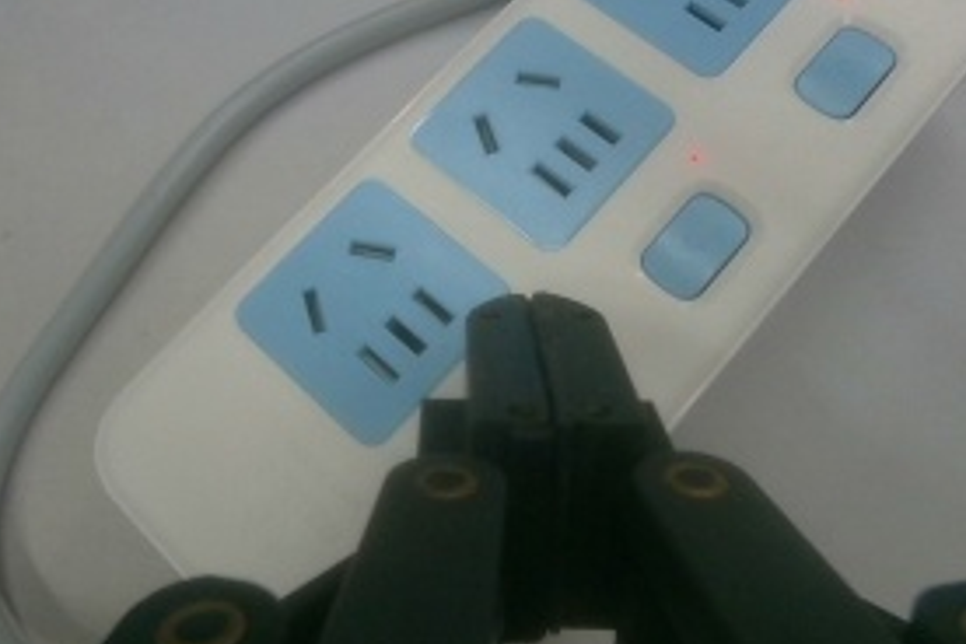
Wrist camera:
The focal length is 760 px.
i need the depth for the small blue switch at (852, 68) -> about 13.0 centimeters
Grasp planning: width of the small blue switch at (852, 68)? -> about 1.1 centimeters
